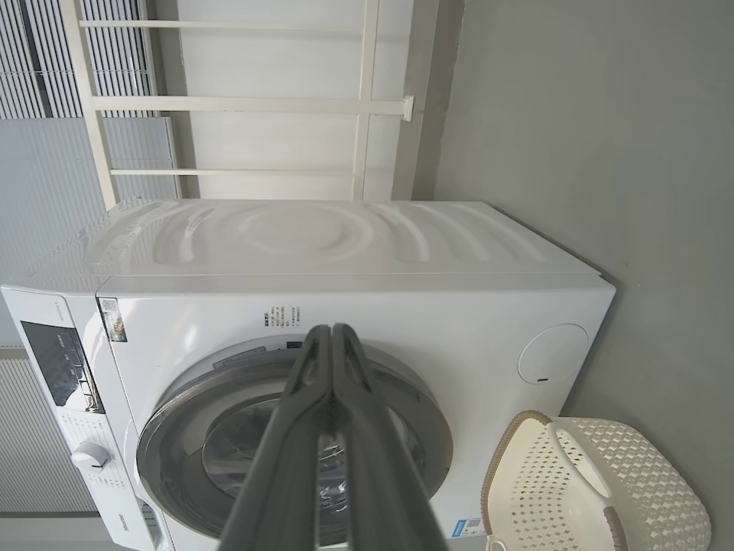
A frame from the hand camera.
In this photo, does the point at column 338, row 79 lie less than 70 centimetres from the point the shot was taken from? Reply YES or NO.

NO.

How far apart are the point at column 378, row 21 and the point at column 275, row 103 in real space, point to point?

Approx. 35.2 centimetres.

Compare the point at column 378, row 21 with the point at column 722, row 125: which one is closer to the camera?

The point at column 722, row 125.

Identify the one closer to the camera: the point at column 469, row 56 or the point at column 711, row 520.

The point at column 711, row 520.

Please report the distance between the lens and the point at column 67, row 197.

Approx. 106.7 centimetres.

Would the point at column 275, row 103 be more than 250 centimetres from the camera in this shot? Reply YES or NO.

NO.

